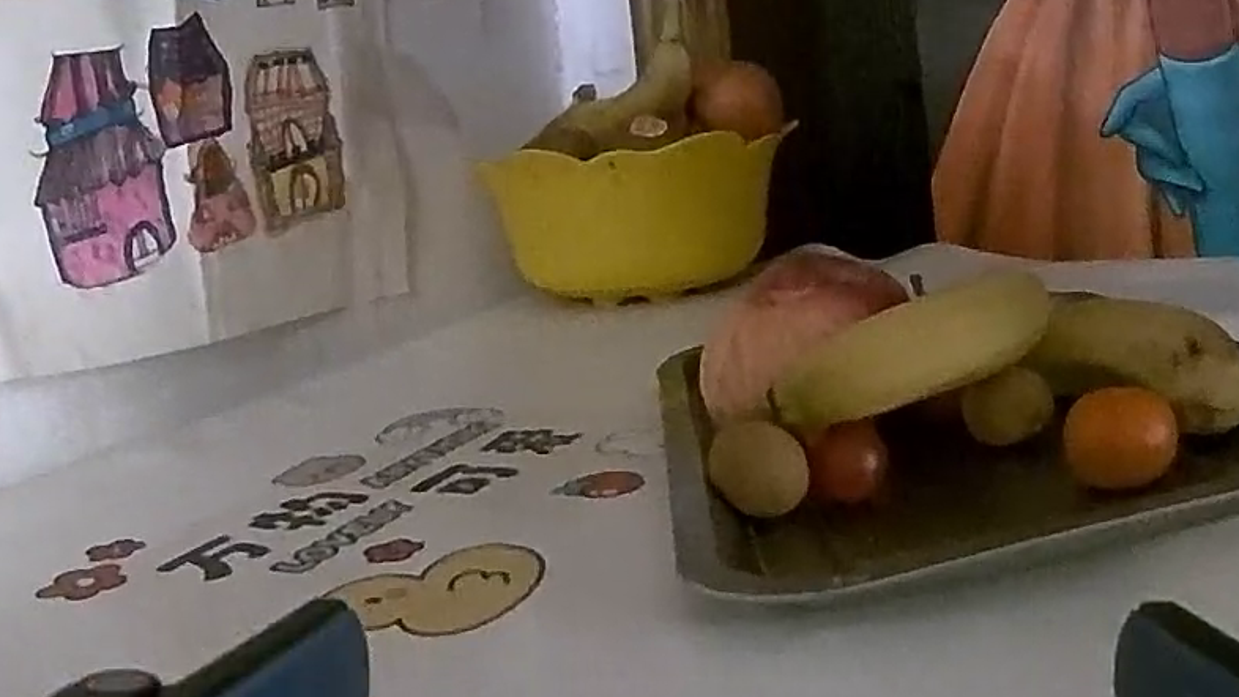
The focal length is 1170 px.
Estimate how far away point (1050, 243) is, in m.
1.03
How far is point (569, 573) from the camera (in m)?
0.32
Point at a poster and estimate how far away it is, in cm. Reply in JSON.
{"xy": [120, 92], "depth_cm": 50.6}
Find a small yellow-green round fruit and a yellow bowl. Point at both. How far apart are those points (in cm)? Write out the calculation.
Small yellow-green round fruit: pixel (760, 470), depth ≈ 33.9 cm
Yellow bowl: pixel (664, 221), depth ≈ 71.6 cm
Gap in the image plane ≈ 12.0 cm
Depth gap = 71.6 - 33.9 = 37.7 cm
Total distance = √(gap in the image plane² + depth gap²) = √(12.0² + 37.7²) = 39.6 cm
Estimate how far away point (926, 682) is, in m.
0.25
